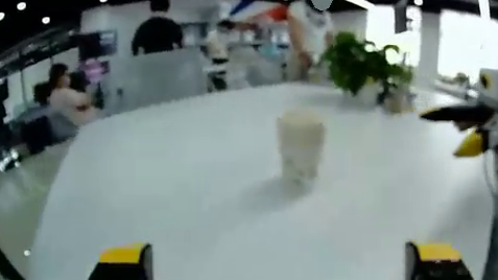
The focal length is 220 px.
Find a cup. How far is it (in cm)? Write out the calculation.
Location: (300, 126)
Edges: (279, 146), (322, 146)
Span in pixels = 322 - 279 = 43 px
Real span ≈ 6.0 cm
Distance from the camera = focal length · real span / span in pixels = 220 · 6.0 / 43 = 30.7 cm
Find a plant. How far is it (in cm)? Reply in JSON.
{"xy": [358, 64], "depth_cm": 73.0}
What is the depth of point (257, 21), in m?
5.118
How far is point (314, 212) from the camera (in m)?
0.298
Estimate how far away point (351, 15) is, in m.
5.337
